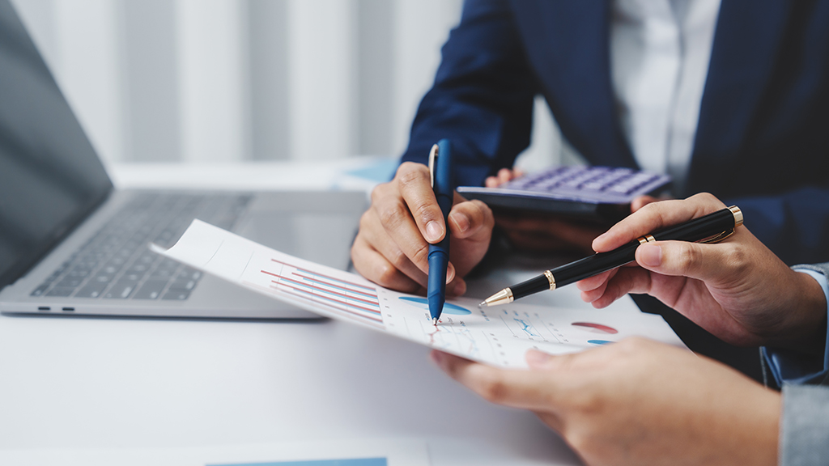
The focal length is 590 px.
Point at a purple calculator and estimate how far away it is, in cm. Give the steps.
Location: (574, 192)
Edges: (457, 192), (668, 185)
Size in the image = sqrt((668 - 457)^2 + (192 - 185)^2) = 211 px
Physical size: about 14.2 cm
Distance = focal length * physical size / size in the image = 590 * 14.2 / 211 = 39.7 cm
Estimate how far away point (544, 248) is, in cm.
44.5
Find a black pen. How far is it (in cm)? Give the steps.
Location: (624, 256)
Edges: (482, 302), (741, 213)
Size in the image = sqrt((741 - 482)^2 + (302 - 213)^2) = 274 px
Physical size: about 14.2 cm
Distance = focal length * physical size / size in the image = 590 * 14.2 / 274 = 30.6 cm
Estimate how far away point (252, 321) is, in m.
0.34
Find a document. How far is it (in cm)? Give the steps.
Location: (408, 311)
Edges: (155, 248), (682, 344)
Size in the image = sqrt((682 - 155)^2 + (344 - 248)^2) = 536 px
Physical size: about 27.0 cm
Distance = focal length * physical size / size in the image = 590 * 27.0 / 536 = 29.7 cm
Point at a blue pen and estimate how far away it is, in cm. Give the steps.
Location: (446, 205)
Edges: (436, 324), (443, 139)
Size in the image = sqrt((443 - 436)^2 + (324 - 139)^2) = 185 px
Physical size: about 10.9 cm
Distance = focal length * physical size / size in the image = 590 * 10.9 / 185 = 34.8 cm
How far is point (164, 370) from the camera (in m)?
0.29
